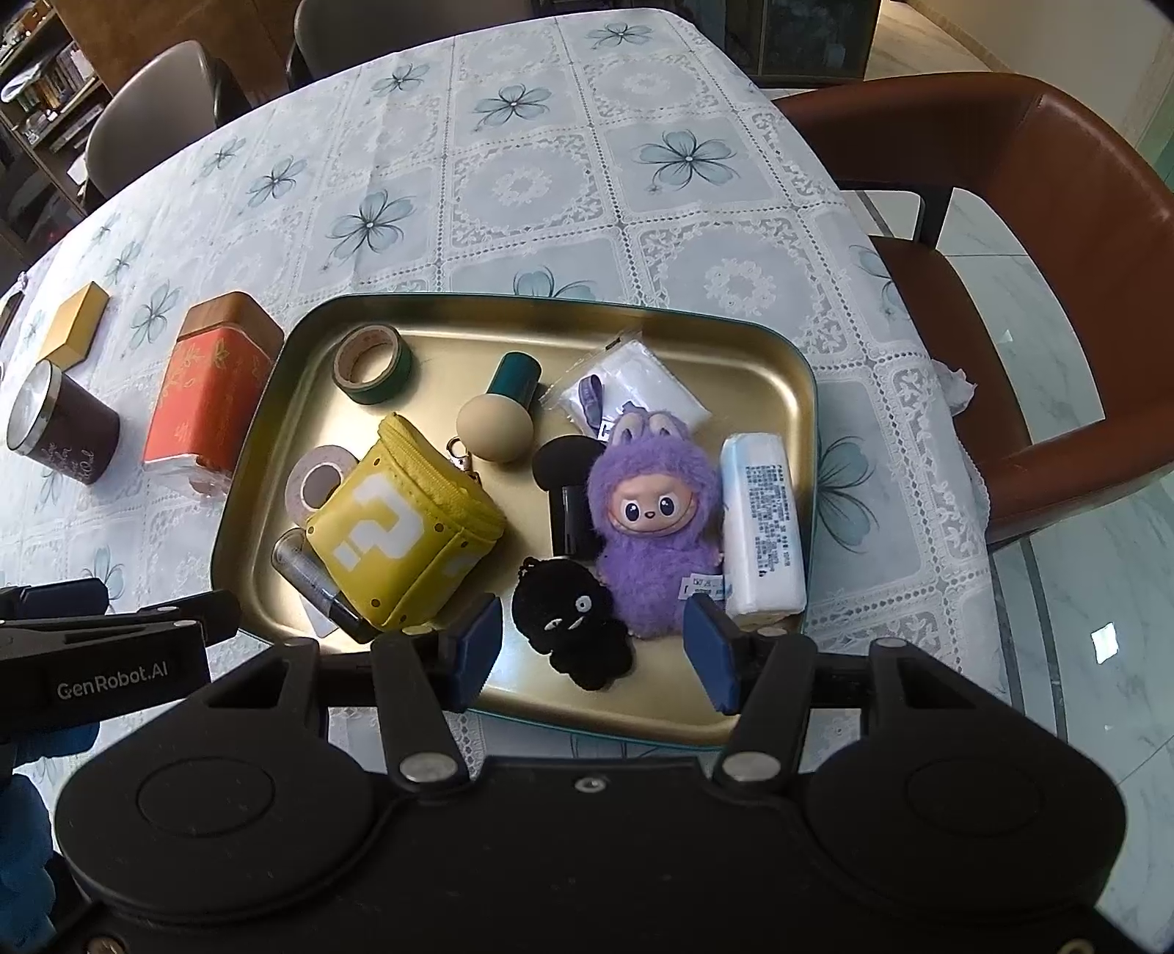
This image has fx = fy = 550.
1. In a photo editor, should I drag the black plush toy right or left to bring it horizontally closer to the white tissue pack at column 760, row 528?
right
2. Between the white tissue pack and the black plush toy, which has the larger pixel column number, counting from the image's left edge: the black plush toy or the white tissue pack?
the white tissue pack
